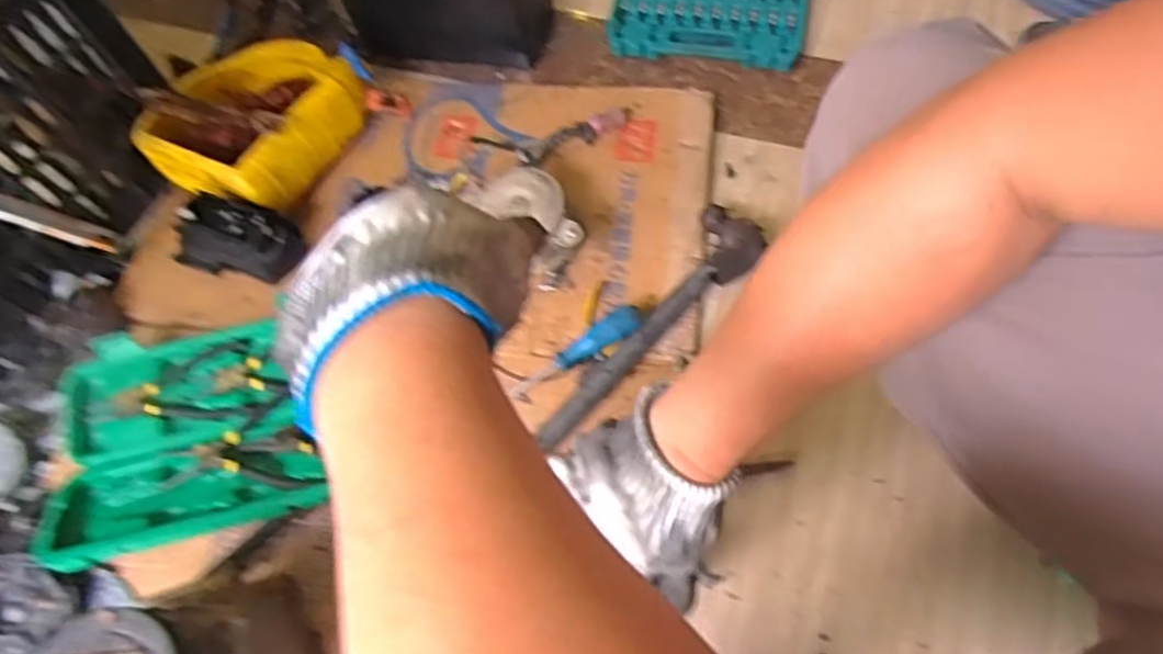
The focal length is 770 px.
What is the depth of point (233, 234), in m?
0.80
